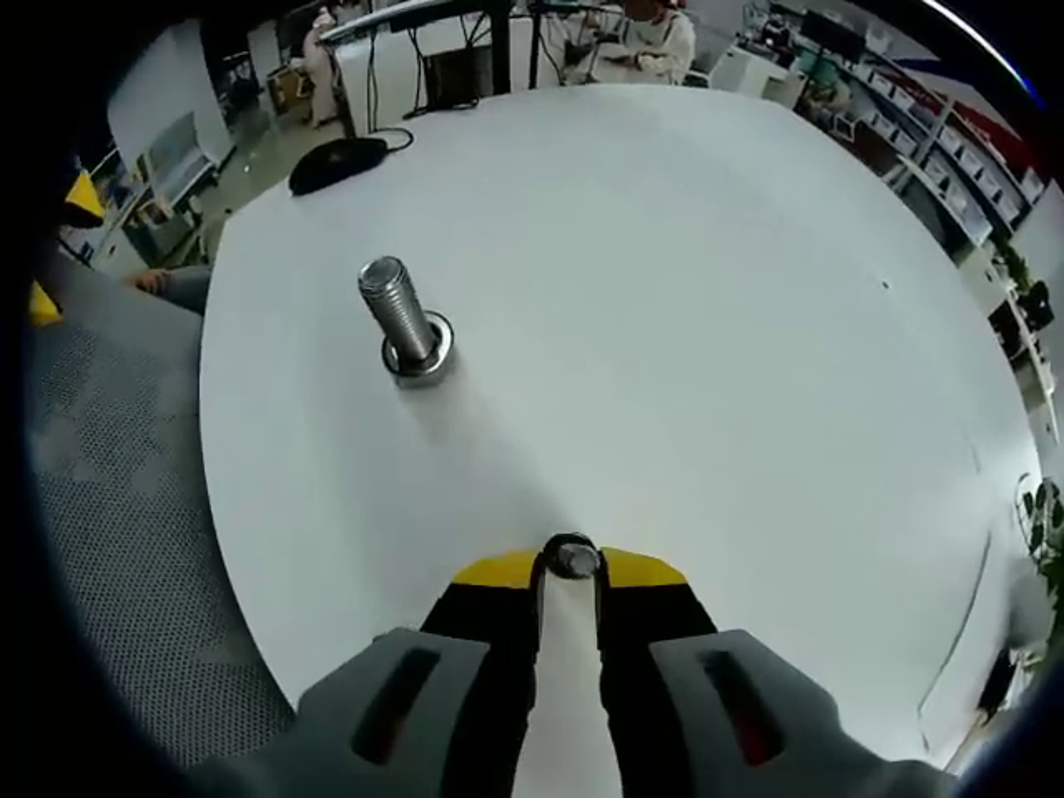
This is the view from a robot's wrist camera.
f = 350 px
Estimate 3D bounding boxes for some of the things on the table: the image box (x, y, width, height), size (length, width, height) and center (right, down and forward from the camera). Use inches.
silver metal bolt: [359, 256, 95, 131]; [1.3, 1.1, 2.6]; [-2.0, -1.0, 5.5] in

